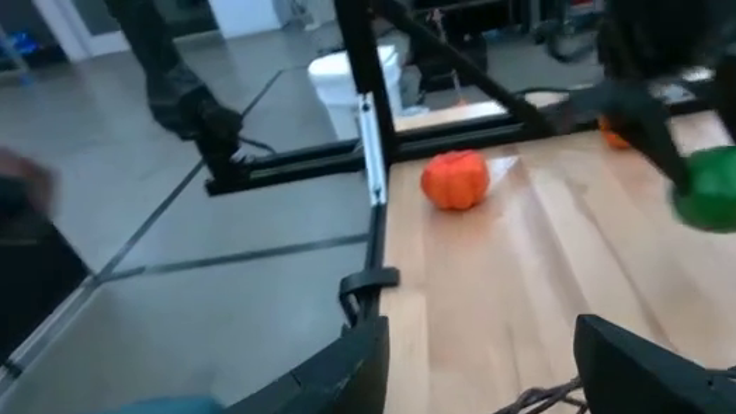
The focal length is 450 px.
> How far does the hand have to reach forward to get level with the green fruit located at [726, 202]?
about 20.2 cm
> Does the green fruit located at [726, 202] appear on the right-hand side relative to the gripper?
yes
